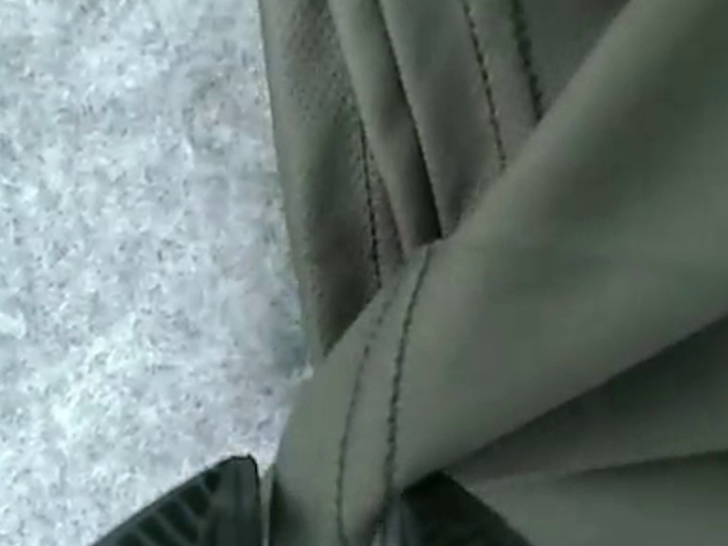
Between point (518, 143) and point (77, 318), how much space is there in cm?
7.6

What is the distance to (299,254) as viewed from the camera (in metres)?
0.137

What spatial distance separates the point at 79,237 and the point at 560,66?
0.079 metres

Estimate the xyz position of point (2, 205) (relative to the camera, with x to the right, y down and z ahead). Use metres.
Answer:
(-0.059, -0.011, 0.137)

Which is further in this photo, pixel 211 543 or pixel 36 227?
pixel 36 227

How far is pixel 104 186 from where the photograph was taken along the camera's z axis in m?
0.136

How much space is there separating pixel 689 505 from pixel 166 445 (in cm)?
8.6

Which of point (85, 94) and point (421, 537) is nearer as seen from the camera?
point (421, 537)

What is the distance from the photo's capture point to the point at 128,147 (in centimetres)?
13.5

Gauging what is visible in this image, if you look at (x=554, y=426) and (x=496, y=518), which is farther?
(x=554, y=426)

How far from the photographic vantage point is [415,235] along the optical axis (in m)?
0.132

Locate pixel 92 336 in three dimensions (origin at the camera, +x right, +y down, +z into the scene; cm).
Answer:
(-4.6, 1.1, 14.0)

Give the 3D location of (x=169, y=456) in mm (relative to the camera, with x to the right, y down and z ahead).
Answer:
(-34, 32, 143)

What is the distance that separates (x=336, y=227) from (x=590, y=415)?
4.9 centimetres

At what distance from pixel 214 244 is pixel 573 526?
7.3 centimetres

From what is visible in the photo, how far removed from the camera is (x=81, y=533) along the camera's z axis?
146 mm

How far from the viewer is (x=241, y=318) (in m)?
0.140

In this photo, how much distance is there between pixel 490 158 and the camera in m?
0.129

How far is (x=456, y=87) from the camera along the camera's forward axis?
5.03 inches

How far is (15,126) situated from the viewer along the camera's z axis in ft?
0.442
